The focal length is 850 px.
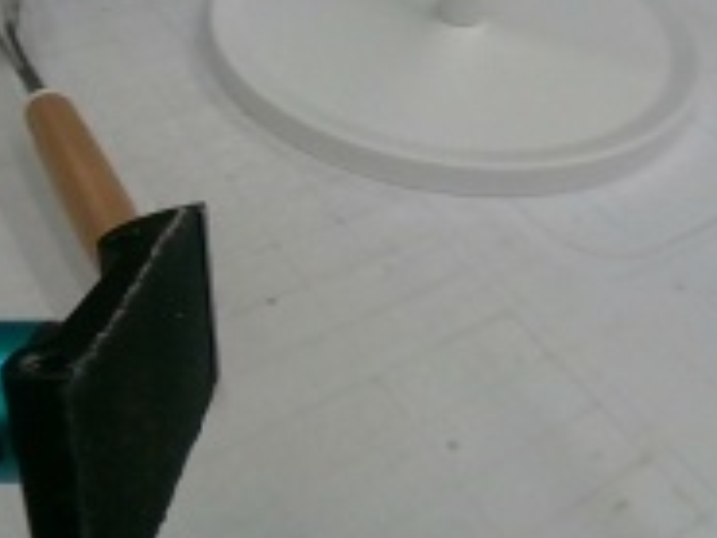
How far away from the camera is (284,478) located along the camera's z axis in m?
0.209

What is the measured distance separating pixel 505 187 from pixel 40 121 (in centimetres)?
15.2

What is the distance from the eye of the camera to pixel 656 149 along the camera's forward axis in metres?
0.306

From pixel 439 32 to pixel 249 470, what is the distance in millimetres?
206

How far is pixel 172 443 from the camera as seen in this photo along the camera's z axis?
9.0cm

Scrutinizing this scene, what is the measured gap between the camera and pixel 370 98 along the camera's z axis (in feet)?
1.004

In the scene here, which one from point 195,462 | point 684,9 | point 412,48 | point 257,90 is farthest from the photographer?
point 684,9

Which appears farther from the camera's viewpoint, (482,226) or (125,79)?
(125,79)

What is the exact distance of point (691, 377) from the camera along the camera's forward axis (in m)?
0.238

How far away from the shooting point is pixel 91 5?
360 mm

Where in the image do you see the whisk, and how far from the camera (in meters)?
[71, 168], 0.250 meters

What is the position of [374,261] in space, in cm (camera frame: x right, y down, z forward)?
(0.5, -0.3, 26.3)

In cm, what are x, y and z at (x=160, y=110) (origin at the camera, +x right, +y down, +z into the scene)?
(-7.2, -5.9, 31.0)

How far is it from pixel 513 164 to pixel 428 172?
0.096ft

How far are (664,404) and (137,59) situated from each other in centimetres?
23.2

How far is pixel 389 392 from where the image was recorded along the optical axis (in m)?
0.228

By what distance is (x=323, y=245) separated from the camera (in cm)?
26.6

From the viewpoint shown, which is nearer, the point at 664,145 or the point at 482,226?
the point at 482,226
